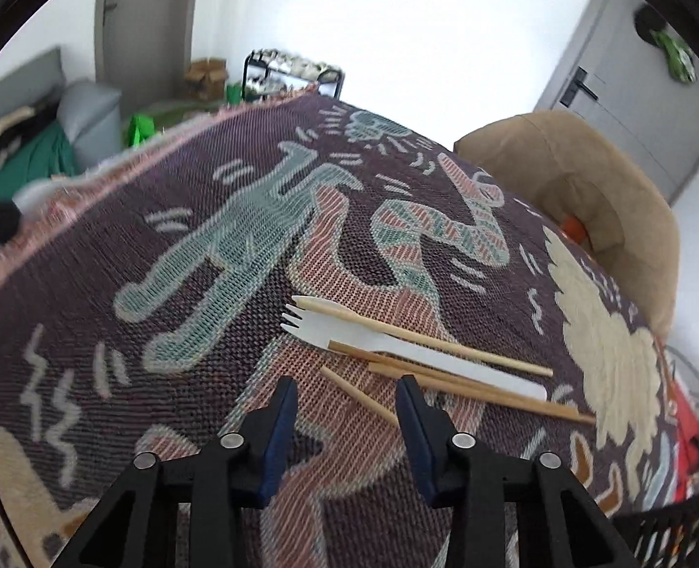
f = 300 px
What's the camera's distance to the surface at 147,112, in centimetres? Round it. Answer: 168 centimetres
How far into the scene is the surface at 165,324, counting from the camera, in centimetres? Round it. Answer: 13 centimetres
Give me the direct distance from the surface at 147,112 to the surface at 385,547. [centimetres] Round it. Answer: 269 centimetres
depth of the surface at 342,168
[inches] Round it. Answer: 10 inches
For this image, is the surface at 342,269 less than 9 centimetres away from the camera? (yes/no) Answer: no
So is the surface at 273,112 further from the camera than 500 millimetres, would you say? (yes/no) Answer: no
